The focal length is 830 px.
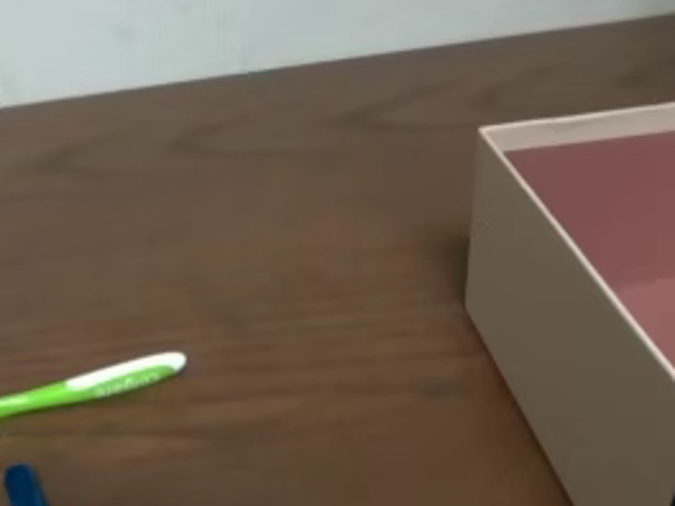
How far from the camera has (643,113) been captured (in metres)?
0.341

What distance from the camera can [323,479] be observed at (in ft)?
1.008

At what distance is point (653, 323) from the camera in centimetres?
37.6

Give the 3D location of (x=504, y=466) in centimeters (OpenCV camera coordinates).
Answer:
(5.9, 7.7, 31.2)

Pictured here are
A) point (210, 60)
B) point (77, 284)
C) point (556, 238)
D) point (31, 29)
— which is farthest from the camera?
point (210, 60)

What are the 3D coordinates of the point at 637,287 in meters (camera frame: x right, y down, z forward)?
(0.136, 0.015, 0.395)

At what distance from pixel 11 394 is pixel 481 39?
1.494ft

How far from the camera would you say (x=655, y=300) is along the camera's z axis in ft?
1.276

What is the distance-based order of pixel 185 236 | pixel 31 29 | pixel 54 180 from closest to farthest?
1. pixel 185 236
2. pixel 54 180
3. pixel 31 29

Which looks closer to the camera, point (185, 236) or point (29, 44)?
point (185, 236)

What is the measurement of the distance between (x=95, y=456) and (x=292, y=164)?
0.233 metres

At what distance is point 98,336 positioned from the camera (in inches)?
14.68

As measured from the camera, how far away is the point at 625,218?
1.217 feet

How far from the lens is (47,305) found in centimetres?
39.1

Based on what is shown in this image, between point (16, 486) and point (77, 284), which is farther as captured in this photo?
point (77, 284)

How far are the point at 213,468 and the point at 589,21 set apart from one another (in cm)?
50.4

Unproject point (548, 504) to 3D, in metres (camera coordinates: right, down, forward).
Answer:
(0.071, 0.086, 0.299)

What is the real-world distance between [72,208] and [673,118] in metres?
0.310

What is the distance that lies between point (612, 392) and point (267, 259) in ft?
0.685

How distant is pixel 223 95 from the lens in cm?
58.1

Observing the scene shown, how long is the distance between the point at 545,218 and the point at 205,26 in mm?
377

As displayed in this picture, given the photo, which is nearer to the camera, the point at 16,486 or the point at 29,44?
the point at 16,486

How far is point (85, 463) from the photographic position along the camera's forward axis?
1.022 ft
